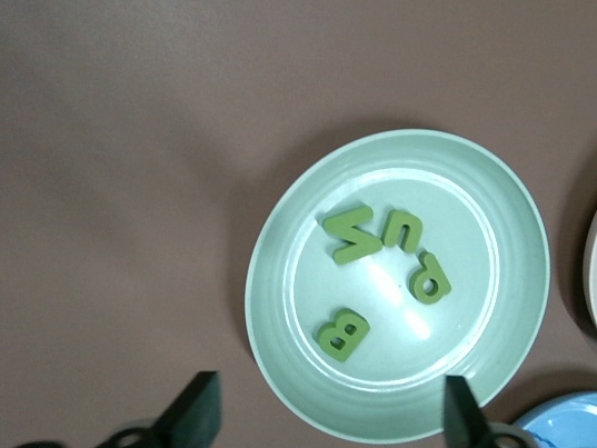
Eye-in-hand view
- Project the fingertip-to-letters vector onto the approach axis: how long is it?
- 11 cm
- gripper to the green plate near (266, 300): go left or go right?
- left
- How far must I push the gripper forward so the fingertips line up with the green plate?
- 9 cm
